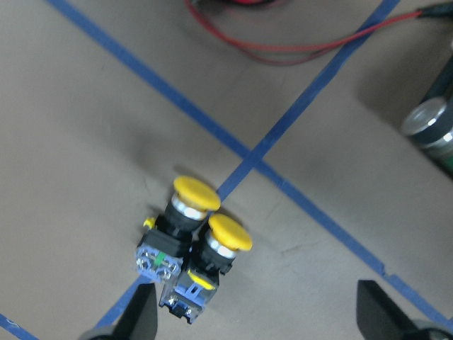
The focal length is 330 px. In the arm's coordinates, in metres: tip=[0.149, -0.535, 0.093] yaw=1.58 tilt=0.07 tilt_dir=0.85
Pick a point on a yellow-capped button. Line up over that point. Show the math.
Yellow-capped button: at (227, 231)
Going straight down, the gripper lands at: (239, 228)
Error right in the picture ~ -0.009 m
Error up in the picture ~ 0.002 m
Picture right, in the arm's axes = (cos(yaw), sin(yaw)) = (cos(1.58), sin(1.58)) = (-0.009, 1.000)
Picture up, in the arm's axes = (-sin(yaw), cos(yaw)) = (-1.000, -0.009)
Move = error right * picture right + error up * picture up = -0.009 * (-0.009, 1.000) + 0.002 * (-1.000, -0.009) = (-0.002, -0.009) m
New position = tip + move = (0.149, -0.535) + (-0.002, -0.009) = (0.147, -0.544) m
Distance to move = sqrt((-0.002)**2 + (-0.009)**2) = 0.009 m
Lined up to begin with (within 0.02 m)? 0.009 < 0.02, so yes
